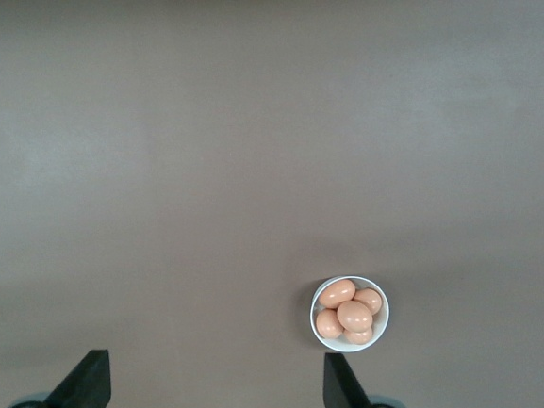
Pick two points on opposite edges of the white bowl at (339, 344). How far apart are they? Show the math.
Real size ≈ 11.8 cm
Opposite edges: (310, 314), (388, 314)
Apparent size = 388 − 310 = 78 px
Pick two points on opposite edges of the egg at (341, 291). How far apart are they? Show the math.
Real size ≈ 5.9 cm
Opposite edges: (320, 303), (354, 284)
Apparent size = √((354 − 320)² + (303 − 284)²) = 39 px
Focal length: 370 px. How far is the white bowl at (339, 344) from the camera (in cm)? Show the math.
Depth = focal length × real size / apparent size = 370 × 11.8 / 78 = 56.0 cm
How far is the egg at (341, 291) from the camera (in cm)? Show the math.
Depth = focal length × real size / apparent size = 370 × 5.9 / 39 = 56.0 cm
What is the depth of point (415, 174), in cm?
56.0
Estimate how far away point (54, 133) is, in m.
0.54
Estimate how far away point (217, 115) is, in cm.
54.2
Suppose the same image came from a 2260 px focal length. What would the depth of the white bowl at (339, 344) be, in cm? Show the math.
Depth = focal length × real size / apparent size = 2260 × 11.8 / 78 = 341.9 cm
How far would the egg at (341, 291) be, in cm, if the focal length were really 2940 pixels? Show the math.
Depth = focal length × real size / apparent size = 2940 × 5.9 / 39 = 444.8 cm
